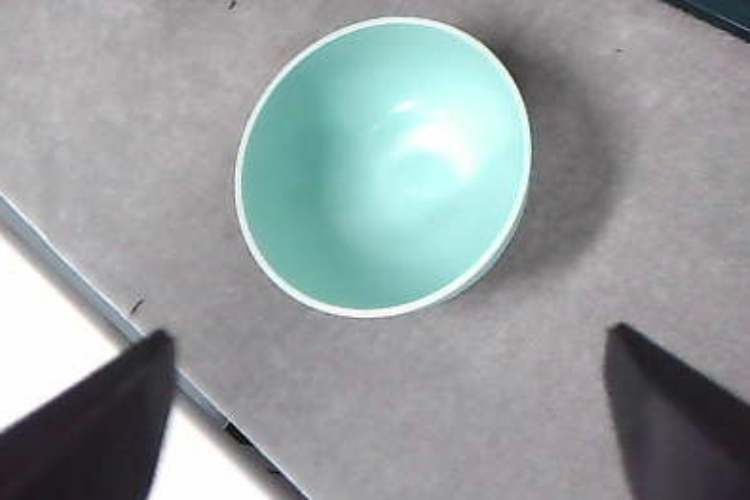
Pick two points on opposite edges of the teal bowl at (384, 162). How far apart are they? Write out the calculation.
Actual size ~ 11.6 cm
Edges: (236, 167), (528, 167)
Size in the image = 528 - 236 = 292 px
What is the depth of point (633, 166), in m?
0.348
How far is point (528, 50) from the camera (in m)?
0.379
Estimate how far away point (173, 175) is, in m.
0.423
